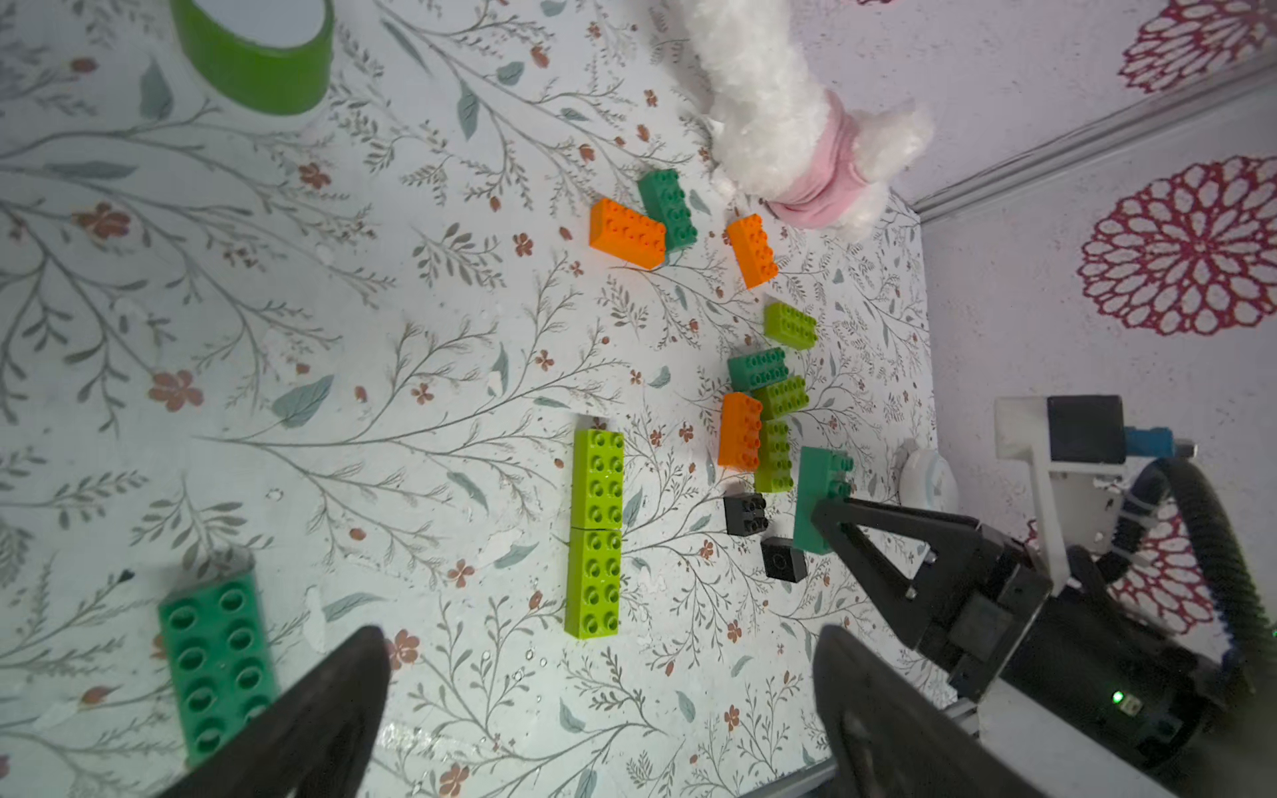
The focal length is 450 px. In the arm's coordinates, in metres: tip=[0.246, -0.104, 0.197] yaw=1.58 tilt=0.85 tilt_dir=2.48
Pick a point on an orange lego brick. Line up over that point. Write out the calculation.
Orange lego brick: at (627, 234)
Where the gripper would land: (407, 537)
Offset right in the image ~ 0.142 m
Offset up in the image ~ 0.206 m
Image right, in the arm's axes = (cos(yaw), sin(yaw)) = (cos(1.58), sin(1.58)) = (-0.009, 1.000)
Image up, in the arm's axes = (-sin(yaw), cos(yaw)) = (-1.000, -0.009)
Move = offset right * image right + offset up * image up = 0.142 * (-0.009, 1.000) + 0.206 * (-1.000, -0.009) = (-0.207, 0.140) m
Goal = tip + move = (0.246, -0.104) + (-0.207, 0.140) = (0.039, 0.036) m
Distance to move = sqrt((-0.207)**2 + 0.140**2) = 0.250 m
Lined up to begin with (within 0.02 m)? 0.250 >= 0.02, so no
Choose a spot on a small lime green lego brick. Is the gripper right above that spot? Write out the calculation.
Small lime green lego brick: at (600, 447)
Where the gripper would land: (407, 537)
Offset right in the image ~ 0.117 m
Offset up in the image ~ 0.050 m
Image right, in the arm's axes = (cos(yaw), sin(yaw)) = (cos(1.58), sin(1.58)) = (-0.009, 1.000)
Image up, in the arm's axes = (-sin(yaw), cos(yaw)) = (-1.000, -0.009)
Move = offset right * image right + offset up * image up = 0.117 * (-0.009, 1.000) + 0.050 * (-1.000, -0.009) = (-0.051, 0.117) m
Goal = tip + move = (0.246, -0.104) + (-0.051, 0.117) = (0.195, 0.013) m
Distance to move = sqrt((-0.051)**2 + 0.117**2) = 0.128 m
Lined up (within 0.02 m)? 0.128 >= 0.02, so no
